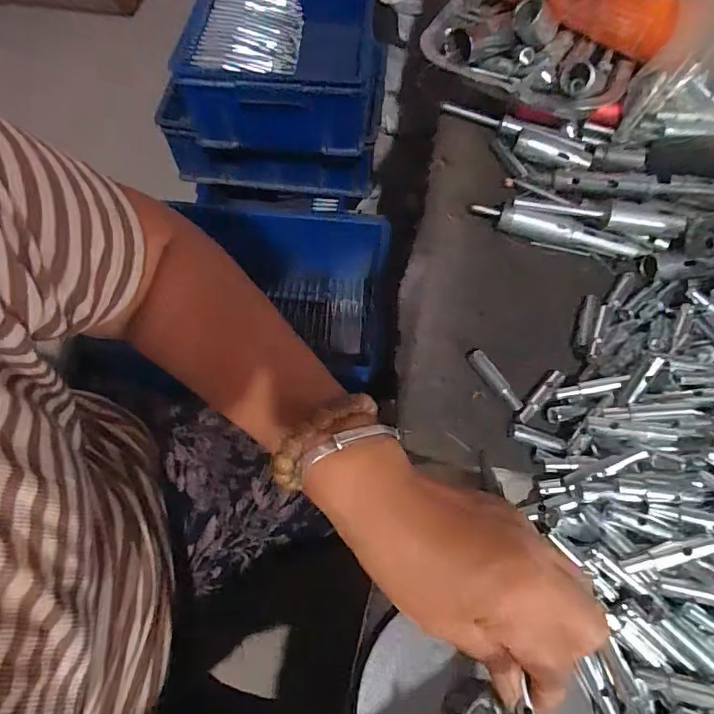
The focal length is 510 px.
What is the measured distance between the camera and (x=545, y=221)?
41.3cm

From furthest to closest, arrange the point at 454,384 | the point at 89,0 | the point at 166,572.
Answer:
1. the point at 89,0
2. the point at 166,572
3. the point at 454,384

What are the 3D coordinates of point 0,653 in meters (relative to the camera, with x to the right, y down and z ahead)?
(-0.162, 0.135, 0.230)

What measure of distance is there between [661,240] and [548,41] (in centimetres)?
19.4

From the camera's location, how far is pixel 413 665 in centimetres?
27.4

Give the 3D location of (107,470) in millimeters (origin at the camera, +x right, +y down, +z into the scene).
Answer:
(-193, 87, 389)

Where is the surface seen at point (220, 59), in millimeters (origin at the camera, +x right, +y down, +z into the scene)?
(-215, -468, 794)

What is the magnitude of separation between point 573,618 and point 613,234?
11.92 inches

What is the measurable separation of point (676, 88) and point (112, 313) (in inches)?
18.92

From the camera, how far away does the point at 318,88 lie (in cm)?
74.0

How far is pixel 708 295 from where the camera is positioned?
15.21 inches

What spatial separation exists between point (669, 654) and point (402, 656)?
0.477 ft

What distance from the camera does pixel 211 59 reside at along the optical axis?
78.9cm

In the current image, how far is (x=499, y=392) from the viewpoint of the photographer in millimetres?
356

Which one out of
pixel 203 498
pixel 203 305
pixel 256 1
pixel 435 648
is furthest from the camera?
pixel 256 1

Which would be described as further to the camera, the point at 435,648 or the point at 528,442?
the point at 528,442

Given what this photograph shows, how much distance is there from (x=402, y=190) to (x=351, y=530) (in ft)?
3.977

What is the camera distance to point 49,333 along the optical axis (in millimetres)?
271

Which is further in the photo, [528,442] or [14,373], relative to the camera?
[528,442]

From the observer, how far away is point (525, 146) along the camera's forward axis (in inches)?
17.94

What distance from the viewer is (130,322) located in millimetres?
308

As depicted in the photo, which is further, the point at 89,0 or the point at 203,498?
the point at 89,0

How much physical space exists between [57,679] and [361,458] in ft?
0.628
